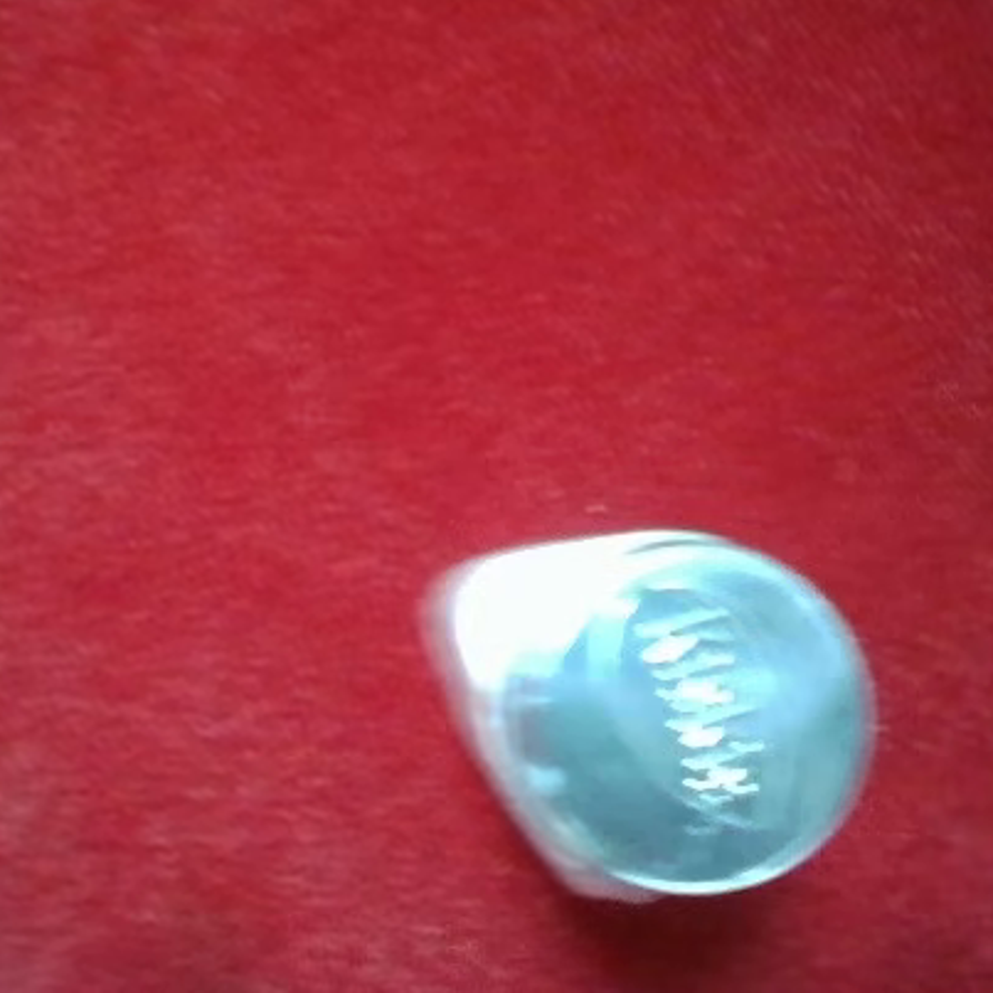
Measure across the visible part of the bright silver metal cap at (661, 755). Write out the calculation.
Actual size: about 3.2 cm
Edge pixels: (632, 535), (680, 894)
Size in pixels = sqrt((680 - 632)^2 + (894 - 535)^2) = 362 px
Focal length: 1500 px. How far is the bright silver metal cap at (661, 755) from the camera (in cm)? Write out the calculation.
Distance from the camera = focal length * actual size / size in pixels = 1500 * 3.2 / 362 = 13.3 cm
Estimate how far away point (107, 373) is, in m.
0.219
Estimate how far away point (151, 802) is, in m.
0.211
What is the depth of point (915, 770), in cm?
22.1
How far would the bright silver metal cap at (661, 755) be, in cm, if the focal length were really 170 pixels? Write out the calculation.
Distance from the camera = focal length * actual size / size in pixels = 170 * 3.2 / 362 = 1.5 cm
